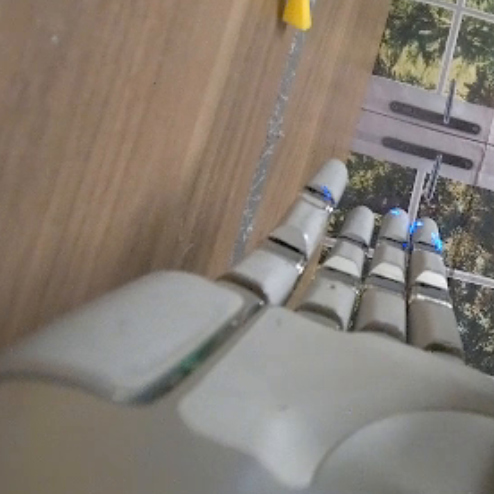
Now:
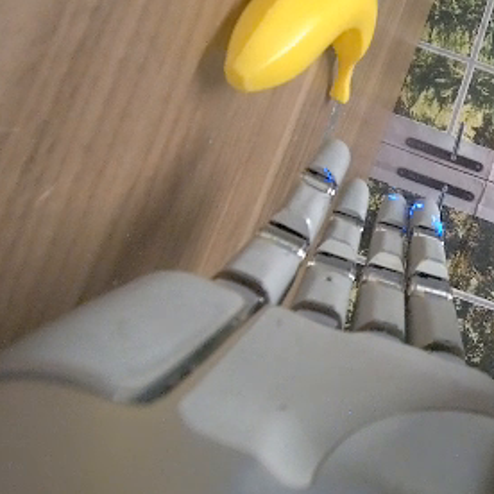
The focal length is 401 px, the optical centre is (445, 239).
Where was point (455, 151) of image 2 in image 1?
[447, 113]
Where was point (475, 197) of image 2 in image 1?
[474, 164]
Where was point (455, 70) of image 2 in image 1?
[440, 19]
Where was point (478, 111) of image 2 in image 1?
[471, 65]
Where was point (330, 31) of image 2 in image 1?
out of view
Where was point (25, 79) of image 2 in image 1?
out of view
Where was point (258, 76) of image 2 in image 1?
out of view
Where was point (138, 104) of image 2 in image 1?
out of view
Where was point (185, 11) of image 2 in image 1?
out of view
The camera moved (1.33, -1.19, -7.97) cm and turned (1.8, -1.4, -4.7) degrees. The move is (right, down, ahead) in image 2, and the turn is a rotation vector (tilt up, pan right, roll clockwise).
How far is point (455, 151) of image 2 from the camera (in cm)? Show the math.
Same point in image 1: (447, 113)
Lens distortion: small, but non-square pixels can throw off triangulation
Depth by eye ≈ 63.7 cm
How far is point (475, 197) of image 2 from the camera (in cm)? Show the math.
Same point in image 1: (474, 164)
Lens distortion: small, but non-square pixels can throw off triangulation
Depth by eye ≈ 63.7 cm
